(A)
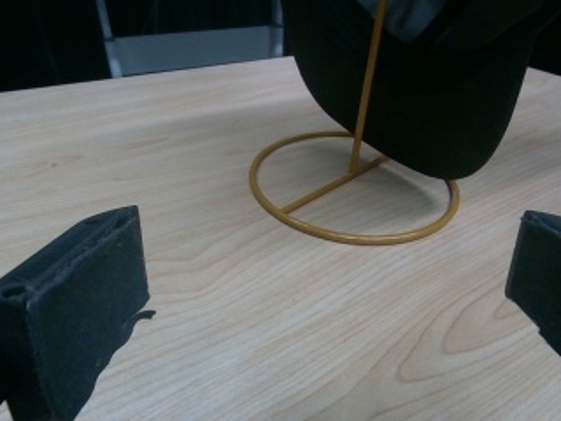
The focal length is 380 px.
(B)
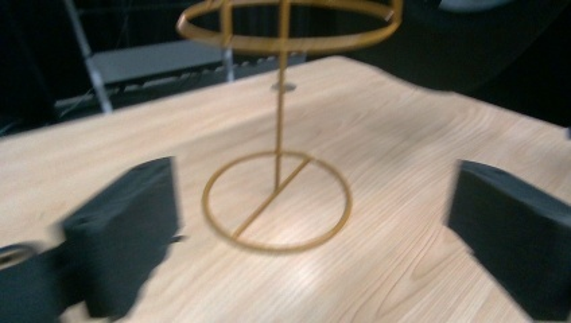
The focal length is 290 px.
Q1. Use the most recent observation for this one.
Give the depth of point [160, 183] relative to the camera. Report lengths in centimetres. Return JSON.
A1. {"value_cm": 7.6}

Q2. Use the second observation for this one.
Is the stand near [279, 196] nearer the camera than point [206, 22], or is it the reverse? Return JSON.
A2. {"value": "stand near [279, 196]"}

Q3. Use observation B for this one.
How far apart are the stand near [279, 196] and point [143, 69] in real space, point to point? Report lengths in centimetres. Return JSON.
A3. {"value_cm": 162.0}

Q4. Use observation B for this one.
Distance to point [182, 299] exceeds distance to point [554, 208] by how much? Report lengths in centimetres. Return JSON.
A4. {"value_cm": 15.8}

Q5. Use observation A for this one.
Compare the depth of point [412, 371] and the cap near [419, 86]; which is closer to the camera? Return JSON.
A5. {"value": "point [412, 371]"}

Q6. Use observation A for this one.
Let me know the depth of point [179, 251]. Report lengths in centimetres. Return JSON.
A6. {"value_cm": 22.9}

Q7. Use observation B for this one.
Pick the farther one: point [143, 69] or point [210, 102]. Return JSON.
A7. {"value": "point [143, 69]"}

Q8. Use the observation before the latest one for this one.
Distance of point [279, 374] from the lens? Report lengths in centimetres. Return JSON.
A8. {"value_cm": 16.6}

